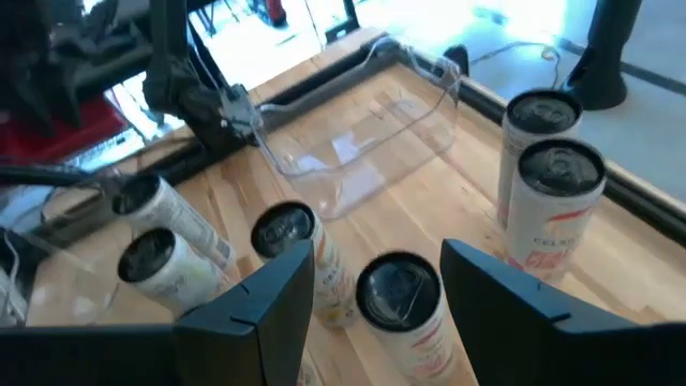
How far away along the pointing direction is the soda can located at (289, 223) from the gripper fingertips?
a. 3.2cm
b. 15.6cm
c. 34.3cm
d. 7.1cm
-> b.
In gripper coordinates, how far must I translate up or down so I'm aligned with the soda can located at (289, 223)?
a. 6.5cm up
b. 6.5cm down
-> b.
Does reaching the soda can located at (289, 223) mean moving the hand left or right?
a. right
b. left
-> b.
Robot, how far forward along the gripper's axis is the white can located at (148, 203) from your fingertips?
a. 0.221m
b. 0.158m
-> a.
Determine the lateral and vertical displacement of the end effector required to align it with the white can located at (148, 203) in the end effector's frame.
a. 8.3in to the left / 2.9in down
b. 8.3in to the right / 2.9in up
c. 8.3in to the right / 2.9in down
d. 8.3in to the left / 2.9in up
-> a.
